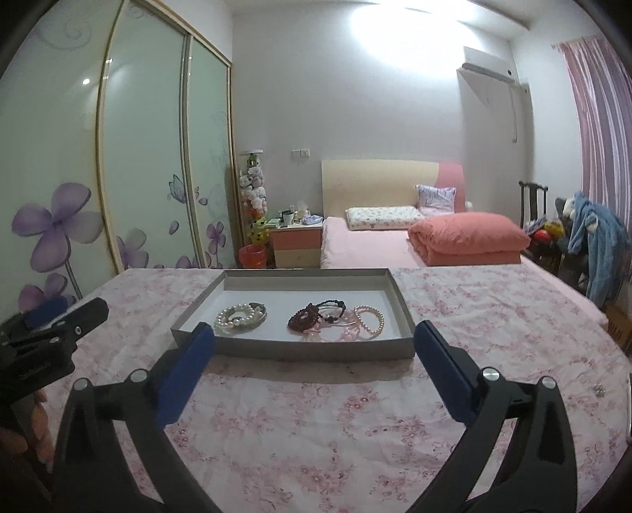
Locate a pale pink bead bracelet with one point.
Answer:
(369,320)

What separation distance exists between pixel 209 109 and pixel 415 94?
6.430 ft

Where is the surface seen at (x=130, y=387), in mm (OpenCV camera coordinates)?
(-60, 42, 53)

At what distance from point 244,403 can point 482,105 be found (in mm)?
3126

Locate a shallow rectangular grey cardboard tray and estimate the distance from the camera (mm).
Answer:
(292, 349), 266 mm

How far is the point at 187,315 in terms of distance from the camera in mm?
327

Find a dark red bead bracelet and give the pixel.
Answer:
(301, 317)

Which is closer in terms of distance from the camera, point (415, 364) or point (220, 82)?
point (415, 364)

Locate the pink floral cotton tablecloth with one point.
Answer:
(454,299)

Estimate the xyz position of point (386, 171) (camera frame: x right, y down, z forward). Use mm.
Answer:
(670, -811, 2134)

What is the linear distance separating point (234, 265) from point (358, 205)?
4.392 feet

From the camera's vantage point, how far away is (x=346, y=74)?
1879mm

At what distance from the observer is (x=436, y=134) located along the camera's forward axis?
79.09 inches

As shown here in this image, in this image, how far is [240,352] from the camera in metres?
0.28

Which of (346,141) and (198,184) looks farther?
(346,141)

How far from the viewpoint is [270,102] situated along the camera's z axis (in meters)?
2.02

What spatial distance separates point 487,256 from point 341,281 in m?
1.12

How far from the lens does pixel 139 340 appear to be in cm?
29.7

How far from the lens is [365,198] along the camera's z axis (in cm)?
222.1

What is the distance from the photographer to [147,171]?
1.07 m

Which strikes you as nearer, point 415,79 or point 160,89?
point 160,89

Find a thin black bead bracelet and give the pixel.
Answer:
(336, 305)
